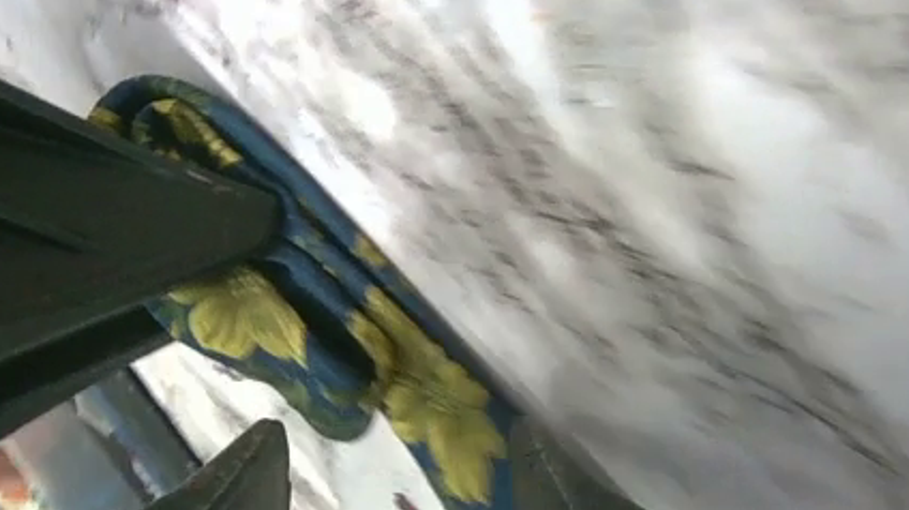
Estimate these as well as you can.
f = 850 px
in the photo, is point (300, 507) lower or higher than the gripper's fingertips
Lower.
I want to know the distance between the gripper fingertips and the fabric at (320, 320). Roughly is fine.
31 millimeters.
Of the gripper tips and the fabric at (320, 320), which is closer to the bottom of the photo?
The gripper tips.
